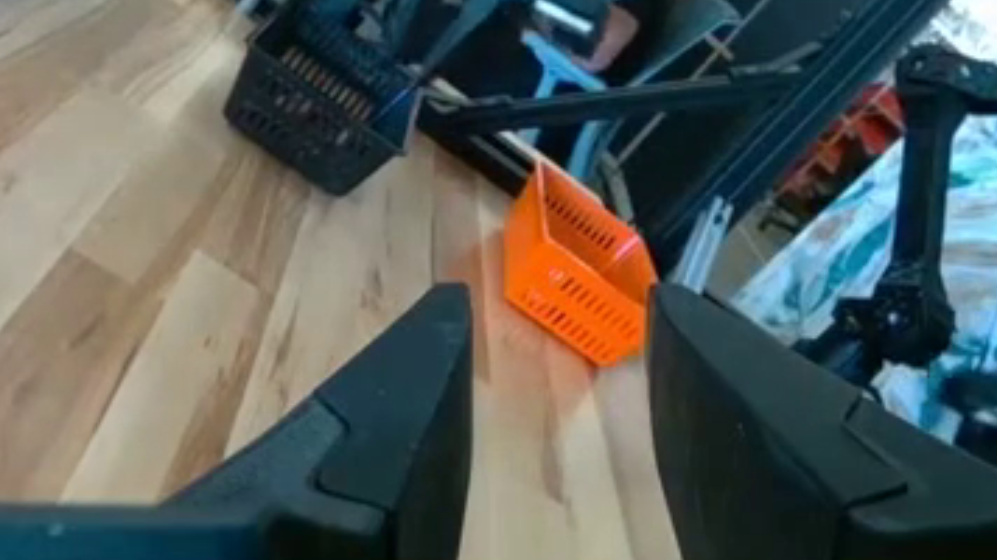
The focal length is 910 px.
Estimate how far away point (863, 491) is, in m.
0.060
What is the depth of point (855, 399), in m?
0.074
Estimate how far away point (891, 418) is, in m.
0.070
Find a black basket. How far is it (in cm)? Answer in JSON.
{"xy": [323, 110], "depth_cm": 53.0}
